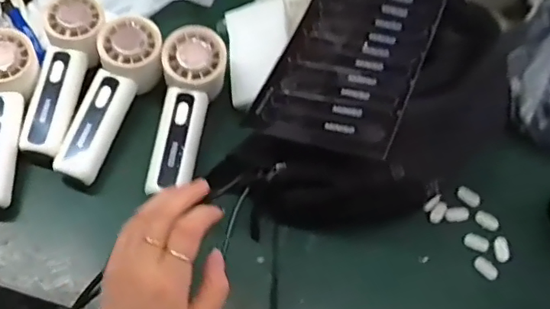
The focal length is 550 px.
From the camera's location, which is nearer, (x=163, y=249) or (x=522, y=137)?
(x=163, y=249)

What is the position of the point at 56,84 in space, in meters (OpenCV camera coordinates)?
(-0.195, -0.063, 0.473)

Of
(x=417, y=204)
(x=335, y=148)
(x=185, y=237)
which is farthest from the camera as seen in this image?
(x=417, y=204)

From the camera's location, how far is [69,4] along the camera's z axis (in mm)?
499

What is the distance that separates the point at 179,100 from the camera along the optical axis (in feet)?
1.578

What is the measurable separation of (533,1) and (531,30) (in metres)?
0.039

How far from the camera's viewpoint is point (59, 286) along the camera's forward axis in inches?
16.79

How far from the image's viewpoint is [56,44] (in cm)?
48.9

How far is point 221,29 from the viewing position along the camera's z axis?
0.568 metres

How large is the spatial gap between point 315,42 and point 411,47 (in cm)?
7.8

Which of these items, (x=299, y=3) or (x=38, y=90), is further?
(x=299, y=3)

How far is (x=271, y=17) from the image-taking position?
1.794 ft

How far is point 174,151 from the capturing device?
0.464m

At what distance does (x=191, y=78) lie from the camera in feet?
1.598

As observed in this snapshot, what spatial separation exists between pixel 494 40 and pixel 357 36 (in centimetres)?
12.0

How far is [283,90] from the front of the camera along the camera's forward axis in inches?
17.81

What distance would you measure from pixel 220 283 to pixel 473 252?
9.92 inches

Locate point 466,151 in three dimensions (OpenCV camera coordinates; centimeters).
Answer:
(16.9, -0.1, 52.9)

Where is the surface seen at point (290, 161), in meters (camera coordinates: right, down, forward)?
(0.011, 0.006, 0.438)

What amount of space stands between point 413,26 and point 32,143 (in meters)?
0.346

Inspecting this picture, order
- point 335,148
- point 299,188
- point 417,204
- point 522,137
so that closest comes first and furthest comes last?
point 335,148 < point 299,188 < point 417,204 < point 522,137

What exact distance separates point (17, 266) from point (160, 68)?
214 mm

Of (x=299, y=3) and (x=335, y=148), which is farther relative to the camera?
(x=299, y=3)
